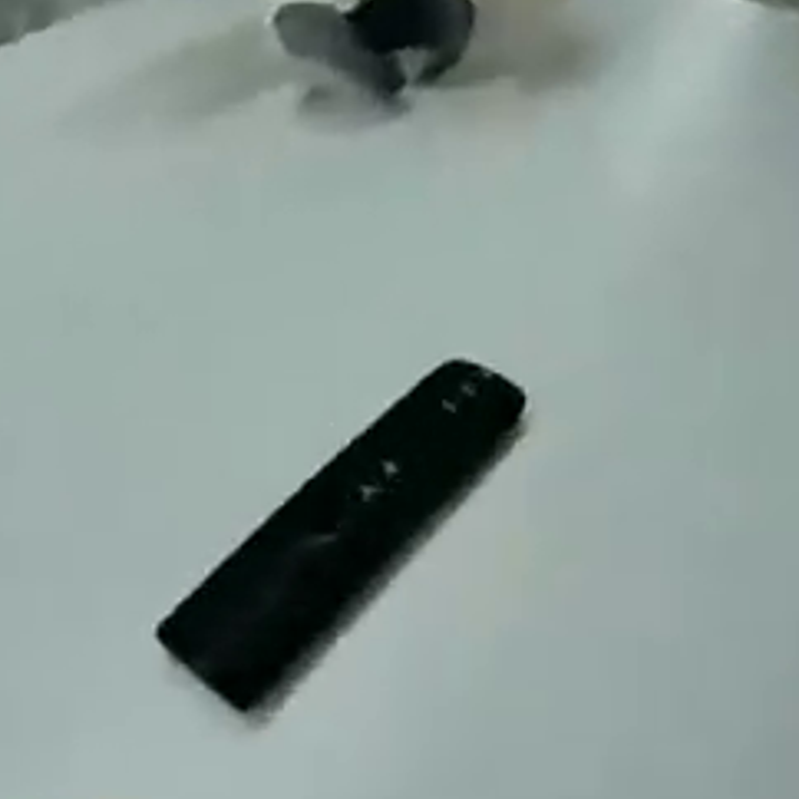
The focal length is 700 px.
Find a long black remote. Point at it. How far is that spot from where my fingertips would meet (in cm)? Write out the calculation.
Where the fingertips would meet: pixel (464, 754), depth ≈ 12.4 cm
Long black remote: pixel (321, 549), depth ≈ 20.6 cm
Ahead = object depth − fingertip depth = 20.6 − 12.4 = 8.2 cm
Right of the fingertips ≈ -4.4 cm
Down from the fingertips ≈ -3.1 cm
Straight-line distance = √(ahead² + right² + down²) = √(8.2² + (-4.4)² + (-3.1)²) = 9.8 cm
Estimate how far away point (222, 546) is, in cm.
22.0
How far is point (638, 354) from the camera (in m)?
0.30
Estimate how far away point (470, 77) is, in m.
0.52
